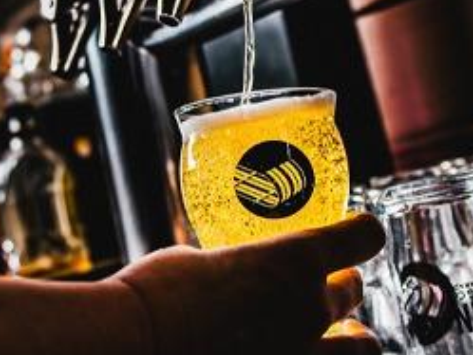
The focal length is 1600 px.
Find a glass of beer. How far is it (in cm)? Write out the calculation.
Position in the image: (261, 164)
Edge pixels: (181, 186), (342, 143)
Span in pixels = sqrt((342 - 181)^2 + (186 - 143)^2) = 167 px
True span ≈ 7.9 cm
Depth = focal length * true span / span in pixels = 1600 * 7.9 / 167 = 75.7 cm
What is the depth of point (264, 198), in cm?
74.8
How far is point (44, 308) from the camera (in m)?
0.641
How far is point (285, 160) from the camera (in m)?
0.751
